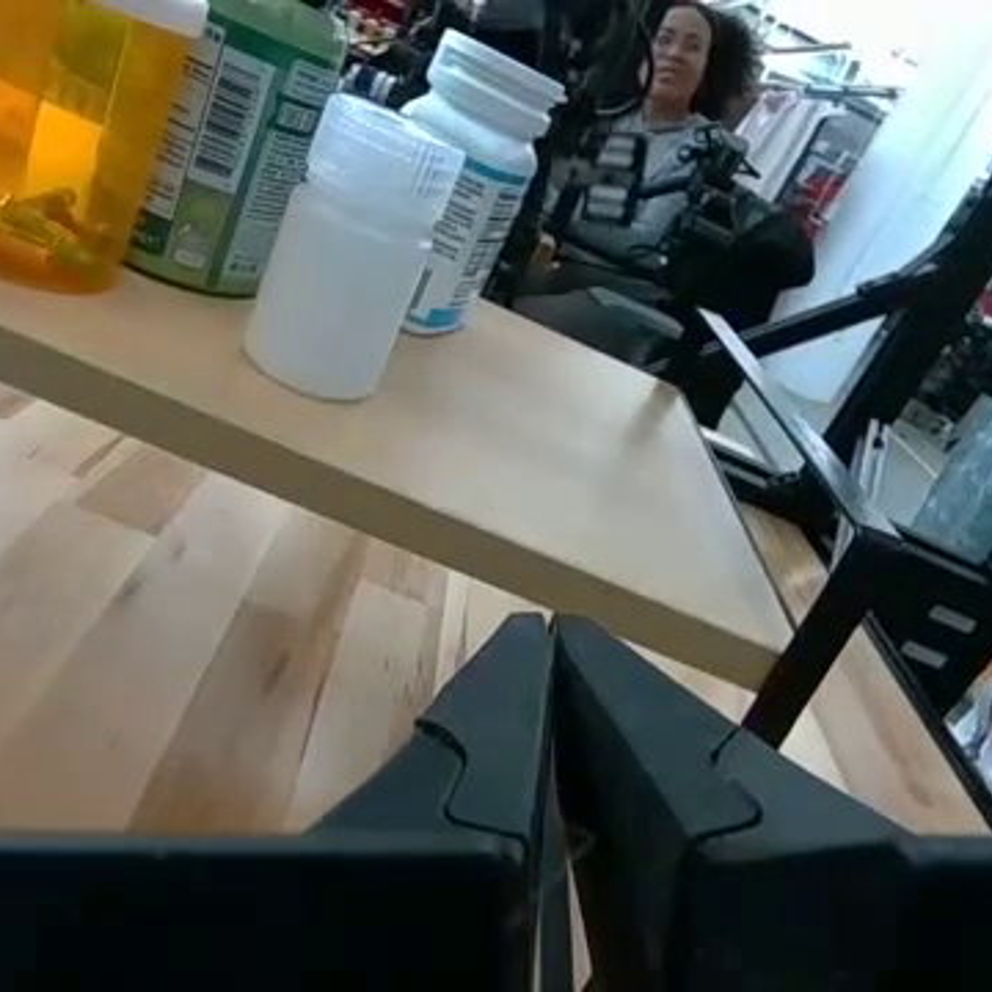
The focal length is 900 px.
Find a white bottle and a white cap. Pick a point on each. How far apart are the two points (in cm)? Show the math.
White bottle: at (486, 106), depth: about 25.8 cm
White cap: at (387, 166), depth: about 19.1 cm
Offset across the image: about 4.8 cm
Depth offset = 25.8 - 19.1 = 6.7 cm
Distance = sqrt(offset across the image^2 + depth offset^2) = sqrt(4.8^2 + 6.7^2) = 8.2 cm
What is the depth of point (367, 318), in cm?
20.7
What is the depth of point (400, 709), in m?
0.360
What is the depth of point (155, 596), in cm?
35.6
